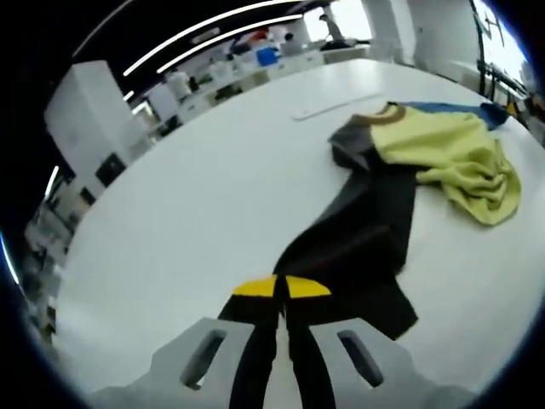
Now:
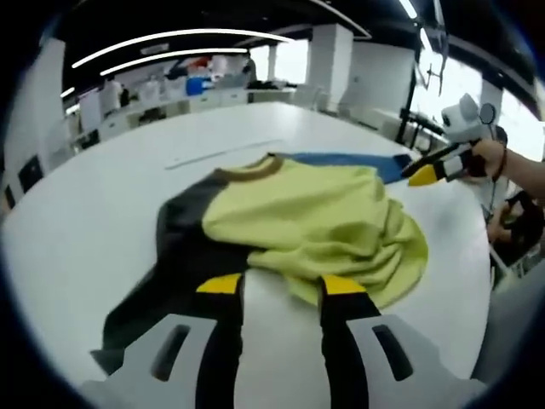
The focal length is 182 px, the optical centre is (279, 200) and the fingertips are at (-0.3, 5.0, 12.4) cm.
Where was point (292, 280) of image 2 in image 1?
[451, 189]
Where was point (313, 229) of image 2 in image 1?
[454, 154]
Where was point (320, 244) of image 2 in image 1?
[463, 163]
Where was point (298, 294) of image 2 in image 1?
[456, 200]
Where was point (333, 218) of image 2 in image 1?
[466, 146]
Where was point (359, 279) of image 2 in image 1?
[486, 195]
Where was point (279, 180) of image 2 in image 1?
[411, 121]
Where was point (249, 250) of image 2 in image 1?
[416, 170]
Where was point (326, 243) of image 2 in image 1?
[467, 163]
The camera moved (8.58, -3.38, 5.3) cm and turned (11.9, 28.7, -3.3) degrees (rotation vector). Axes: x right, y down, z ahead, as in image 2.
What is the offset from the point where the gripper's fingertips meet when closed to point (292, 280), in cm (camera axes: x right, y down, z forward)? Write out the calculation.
Match in image 1: (451, 189)
Lens distortion: too large to triangulate
Depth ≈ 13.8 cm
Right of the camera ≈ 1.1 cm
Down from the camera ≈ 6.6 cm
From the fingertips = (right, down, depth) - fingertips = (1.1, 6.6, 13.8) - (-0.3, 5.0, 12.4) = (1.4, 1.6, 1.4) cm
Is that point where the fingertips would close? maybe
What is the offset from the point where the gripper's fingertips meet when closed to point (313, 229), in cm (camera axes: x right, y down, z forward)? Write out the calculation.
Match in image 1: (454, 154)
Lens distortion: too large to triangulate
Depth ≈ 16.0 cm
Right of the camera = (x - centre x) · depth / focal length = (313 - 279) · 16.0 / 182 = 3.0 cm
Down from the camera = (y - centre y) · depth / focal length = (229 - 200) · 16.0 / 182 = 2.5 cm
From the fingertips = (right, down, depth) - fingertips = (3.0, 2.5, 16.0) - (-0.3, 5.0, 12.4) = (3.3, -2.5, 3.6) cm
Is that point where the fingertips would close? no
